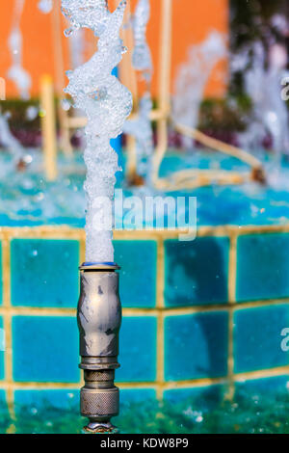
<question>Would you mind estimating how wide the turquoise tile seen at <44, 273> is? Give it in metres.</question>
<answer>0.109 m, roughly.</answer>
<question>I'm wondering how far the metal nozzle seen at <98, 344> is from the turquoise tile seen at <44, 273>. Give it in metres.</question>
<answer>They're about 0.193 m apart.</answer>
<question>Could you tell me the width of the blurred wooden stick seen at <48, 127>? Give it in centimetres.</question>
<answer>Somewhere near 2.7 cm.</answer>
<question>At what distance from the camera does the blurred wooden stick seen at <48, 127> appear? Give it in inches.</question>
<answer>Roughly 80.5 in.</answer>
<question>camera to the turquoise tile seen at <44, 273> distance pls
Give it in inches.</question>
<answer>Estimated at 53.6 in.</answer>
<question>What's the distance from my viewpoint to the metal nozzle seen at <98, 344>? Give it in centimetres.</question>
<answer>Looks like 120.3 cm.</answer>
